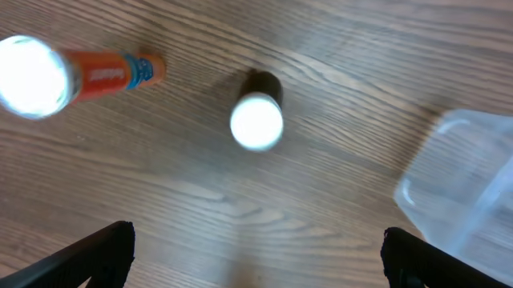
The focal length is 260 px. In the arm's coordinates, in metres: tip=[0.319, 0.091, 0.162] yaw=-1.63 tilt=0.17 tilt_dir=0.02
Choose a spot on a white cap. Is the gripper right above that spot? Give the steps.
White cap: at (257, 118)
Where the gripper would land: (259, 130)
Gap right in the picture ~ 0.000 m
Gap up in the picture ~ 0.032 m
Picture right, in the arm's axes = (cos(yaw), sin(yaw)) = (cos(-1.63), sin(-1.63)) = (-0.059, -0.998)
Picture up, in the arm's axes = (-sin(yaw), cos(yaw)) = (0.998, -0.059)
Move = gap right * picture right + gap up * picture up = 0.000 * (-0.059, -0.998) + 0.032 * (0.998, -0.059) = (0.032, -0.002) m
Target = tip + move = (0.319, 0.091) + (0.032, -0.002) = (0.351, 0.089) m
Length of the move = sqrt(0.032**2 + (-0.002)**2) = 0.032 m
Lined up (within 0.02 m)? 0.032 >= 0.02, so no
